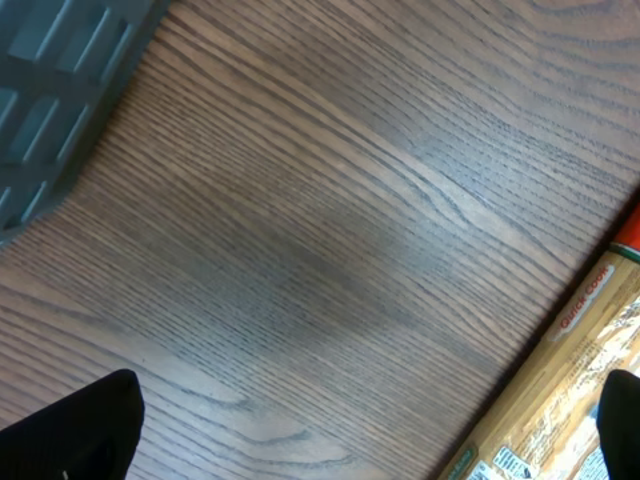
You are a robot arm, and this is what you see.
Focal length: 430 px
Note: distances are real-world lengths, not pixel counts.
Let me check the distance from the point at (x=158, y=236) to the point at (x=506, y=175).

188 mm

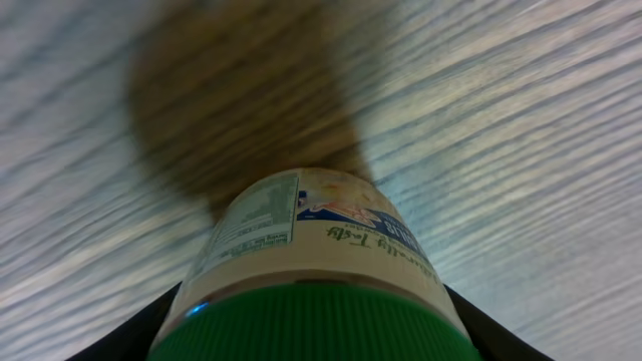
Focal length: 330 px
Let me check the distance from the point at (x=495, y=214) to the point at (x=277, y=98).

102 mm

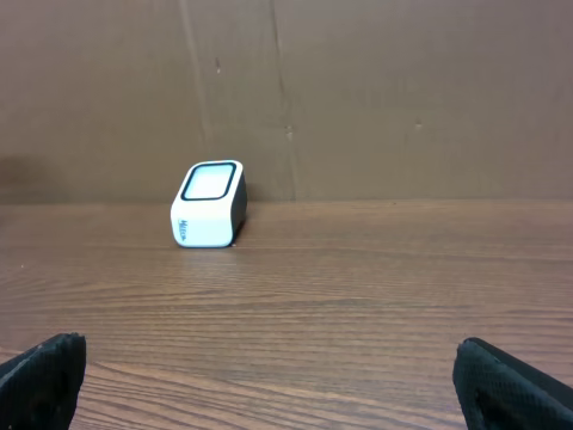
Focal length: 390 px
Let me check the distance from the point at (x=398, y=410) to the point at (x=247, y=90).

479 mm

